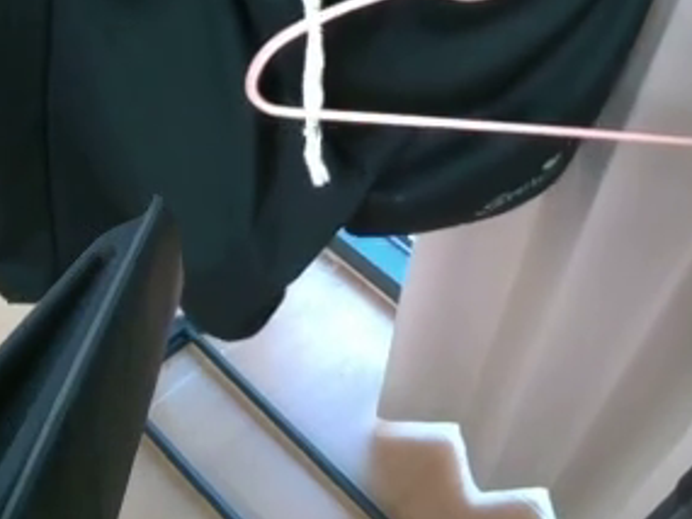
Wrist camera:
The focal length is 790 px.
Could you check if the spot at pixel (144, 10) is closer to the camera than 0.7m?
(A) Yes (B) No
(A) Yes
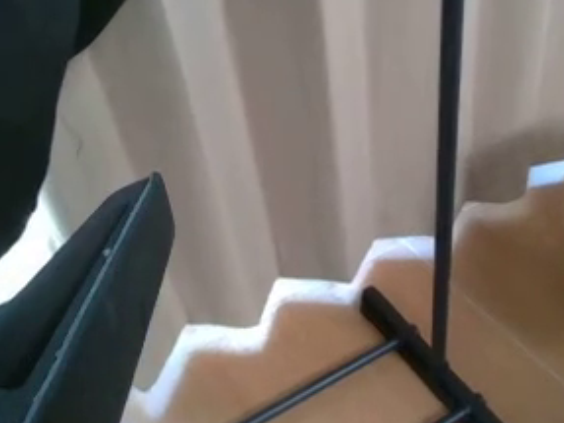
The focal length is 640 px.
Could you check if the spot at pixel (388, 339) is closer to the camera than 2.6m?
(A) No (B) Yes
(B) Yes
